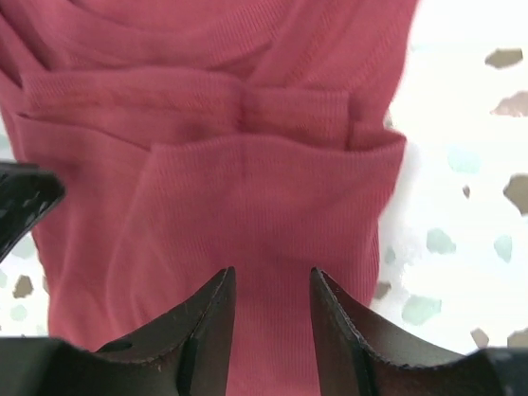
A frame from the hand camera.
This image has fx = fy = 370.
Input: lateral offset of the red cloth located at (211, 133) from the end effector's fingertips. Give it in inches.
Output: 1.1 inches to the left, approximately.
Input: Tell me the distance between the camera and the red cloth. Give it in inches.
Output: Around 6.9 inches.
